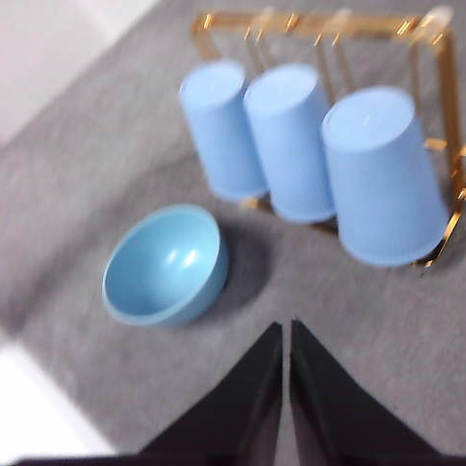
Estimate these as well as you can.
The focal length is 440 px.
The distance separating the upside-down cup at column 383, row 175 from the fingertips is 16.6 centimeters.
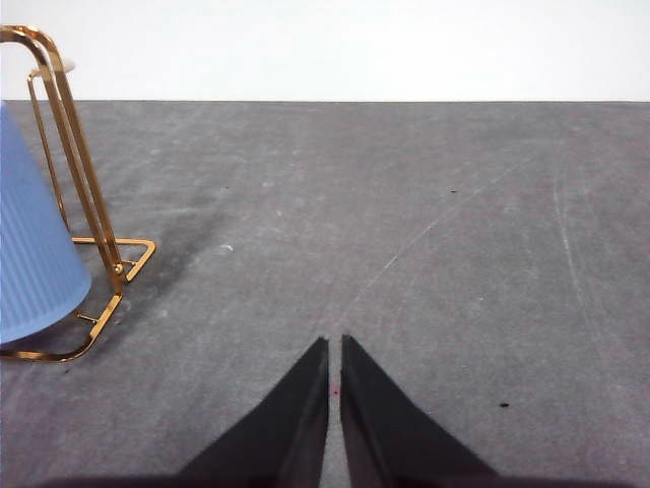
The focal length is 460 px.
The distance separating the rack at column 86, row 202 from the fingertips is 22.7 centimeters.
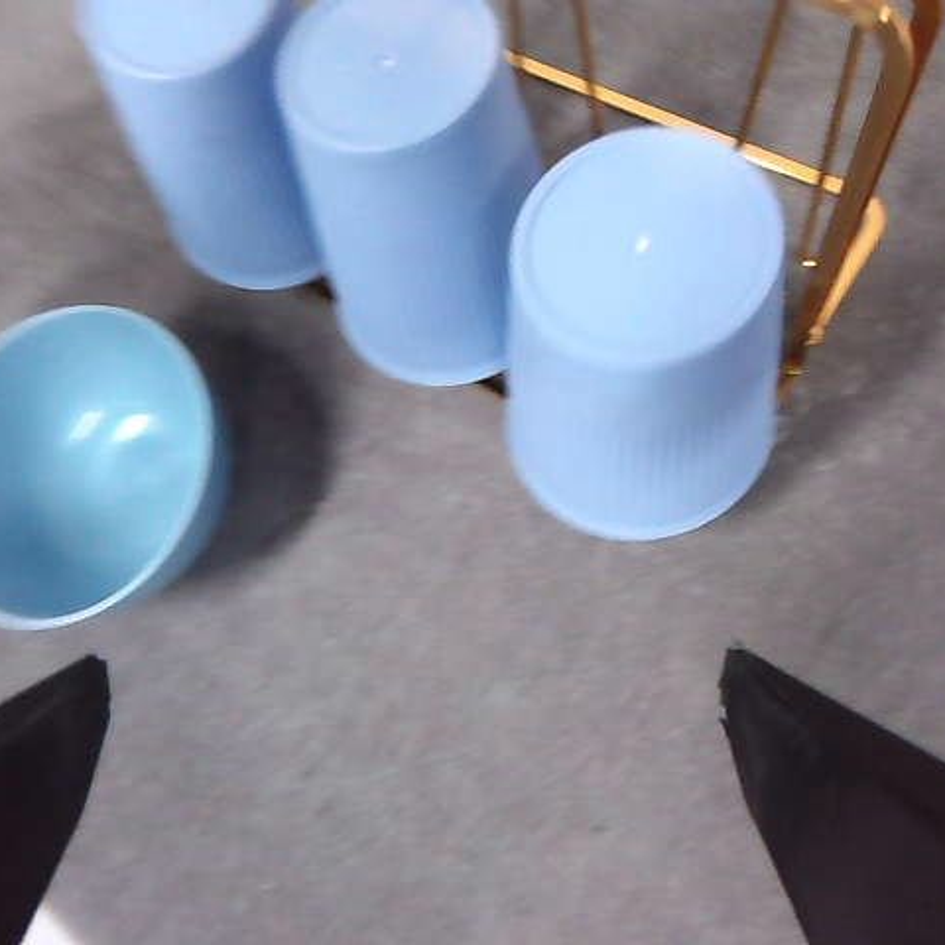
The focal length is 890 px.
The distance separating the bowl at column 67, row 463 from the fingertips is 28.9 centimeters.
